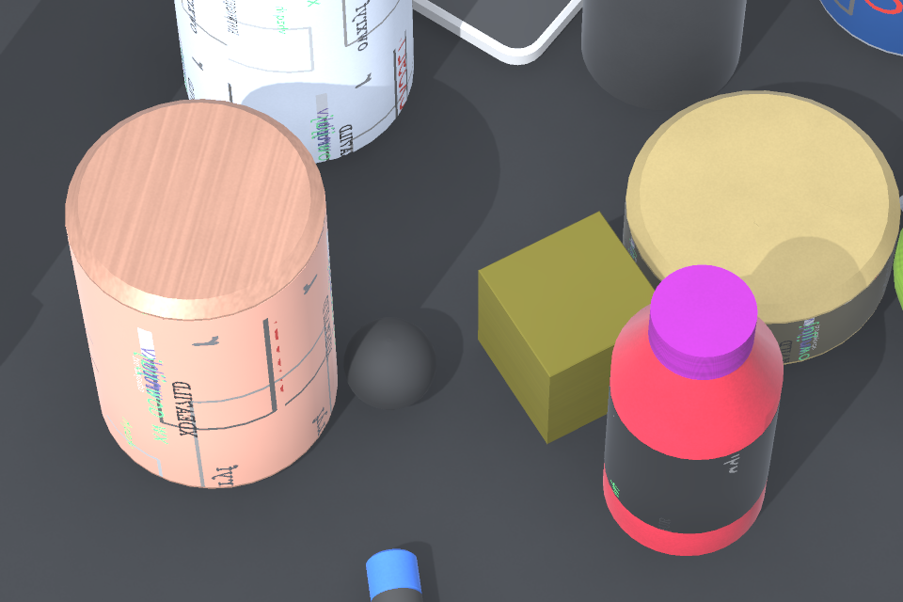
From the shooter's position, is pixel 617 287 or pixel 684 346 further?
pixel 617 287

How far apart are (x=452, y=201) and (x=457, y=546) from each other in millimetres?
123

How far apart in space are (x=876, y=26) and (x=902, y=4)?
0.018 metres

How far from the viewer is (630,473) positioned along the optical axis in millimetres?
1001

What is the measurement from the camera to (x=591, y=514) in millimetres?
1037

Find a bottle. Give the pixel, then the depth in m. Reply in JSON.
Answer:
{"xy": [691, 414], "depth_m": 0.963}

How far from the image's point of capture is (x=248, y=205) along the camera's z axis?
96.4cm

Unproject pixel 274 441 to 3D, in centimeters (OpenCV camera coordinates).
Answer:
(-5.3, 4.2, 102.3)

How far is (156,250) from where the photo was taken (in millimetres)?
957

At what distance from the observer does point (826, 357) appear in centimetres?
106.5

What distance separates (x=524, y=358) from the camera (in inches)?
40.52

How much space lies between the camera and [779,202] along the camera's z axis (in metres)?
1.052

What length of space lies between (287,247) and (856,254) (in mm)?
190

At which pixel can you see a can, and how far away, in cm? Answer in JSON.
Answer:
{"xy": [205, 291], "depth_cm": 95.0}

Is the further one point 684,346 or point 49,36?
point 49,36

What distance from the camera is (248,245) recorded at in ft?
3.141

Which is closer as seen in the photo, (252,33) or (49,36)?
(252,33)

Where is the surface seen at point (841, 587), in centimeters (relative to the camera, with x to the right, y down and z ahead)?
(11.7, 8.6, 102.4)

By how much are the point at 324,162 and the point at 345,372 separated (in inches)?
3.51
